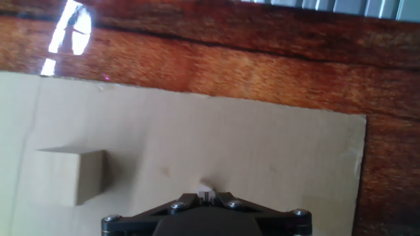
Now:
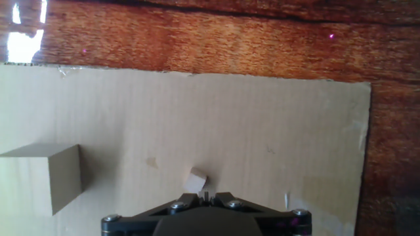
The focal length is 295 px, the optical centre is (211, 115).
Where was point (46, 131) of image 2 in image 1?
[79, 136]
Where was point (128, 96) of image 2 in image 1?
[153, 111]
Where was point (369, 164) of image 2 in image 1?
[364, 189]
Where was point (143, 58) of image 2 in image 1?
[169, 81]
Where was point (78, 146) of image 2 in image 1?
[104, 152]
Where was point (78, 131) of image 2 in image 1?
[106, 138]
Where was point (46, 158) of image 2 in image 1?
[77, 155]
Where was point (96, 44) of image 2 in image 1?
[132, 66]
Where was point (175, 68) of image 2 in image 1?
[195, 91]
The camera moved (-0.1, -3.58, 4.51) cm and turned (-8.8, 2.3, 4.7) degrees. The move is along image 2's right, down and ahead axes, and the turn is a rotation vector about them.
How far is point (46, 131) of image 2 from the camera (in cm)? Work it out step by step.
Same point in image 1: (79, 136)
Lens distortion: small
With the camera's turn undone = (79, 136) rotated by (8.8, -2.3, -4.7) degrees = (65, 102)
Shift in y = 102 - 131 = -29 px
Pixels from centre = 102 - 115 = -13 px
Depth = (focal length * move down - pixels from centre * move ahead) / shift = (295 * (-3.58) - (-13) * 4.51) / (-29) = (-1056.1 - (-58.63)) / (-29) = -997.47 / (-29) = 34.4 cm
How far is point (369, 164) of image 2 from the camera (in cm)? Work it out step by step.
Same point in image 1: (364, 189)
Lens distortion: small
With the camera's turn undone = (364, 189) rotated by (8.8, -2.3, -4.7) degrees = (350, 130)
Shift in y = 130 - 164 = -34 px
Pixels from centre = 130 - 115 = 15 px
Depth = (focal length * move down - pixels from centre * move ahead) / shift = (295 * (-3.58) - 15 * 4.51) / (-34) = (-1056.1 - 67.65) / (-34) = -1123.75 / (-34) = 33.1 cm
